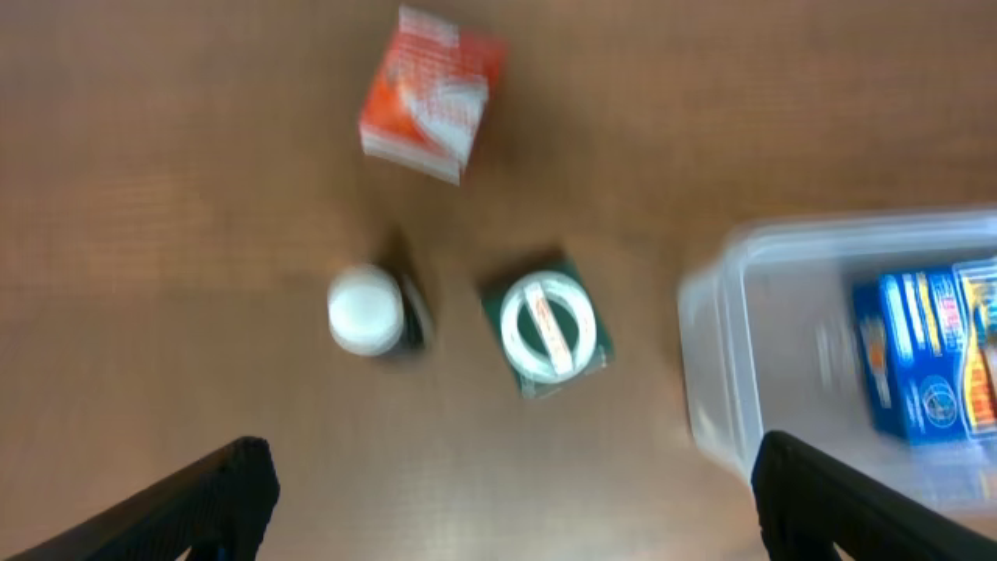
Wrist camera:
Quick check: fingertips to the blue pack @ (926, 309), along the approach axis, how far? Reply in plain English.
Around 18.7 cm forward.
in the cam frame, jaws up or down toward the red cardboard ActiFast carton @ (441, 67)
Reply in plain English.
In the picture, up.
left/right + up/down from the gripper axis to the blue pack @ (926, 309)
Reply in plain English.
The gripper should go 24.8 cm right and 7.2 cm down.
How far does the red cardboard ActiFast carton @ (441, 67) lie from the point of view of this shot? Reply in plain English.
I'd say 31.3 cm.
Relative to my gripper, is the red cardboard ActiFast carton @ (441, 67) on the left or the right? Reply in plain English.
The answer is left.
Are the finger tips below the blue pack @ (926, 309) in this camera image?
Yes.
